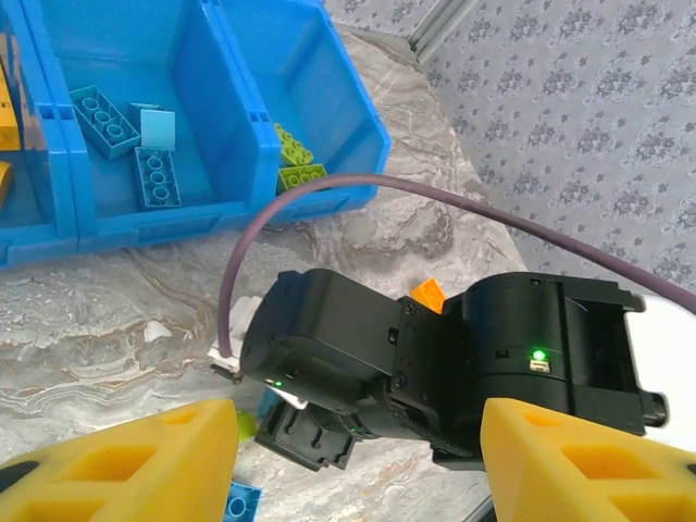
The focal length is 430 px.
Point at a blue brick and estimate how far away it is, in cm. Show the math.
Location: (104, 125)
Endpoints: (72, 92), (128, 151)
Span in pixels = √((128 − 72)² + (151 − 92)²) = 81 px
Physical span ≈ 7.0 cm
Distance = focal length × physical span ÷ span in pixels = 430 × 7.0 ÷ 81 = 37.2 cm
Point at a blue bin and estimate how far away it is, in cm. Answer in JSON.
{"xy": [237, 65], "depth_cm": 38.7}
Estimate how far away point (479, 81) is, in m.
0.80
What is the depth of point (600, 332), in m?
0.18
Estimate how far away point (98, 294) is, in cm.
35.2
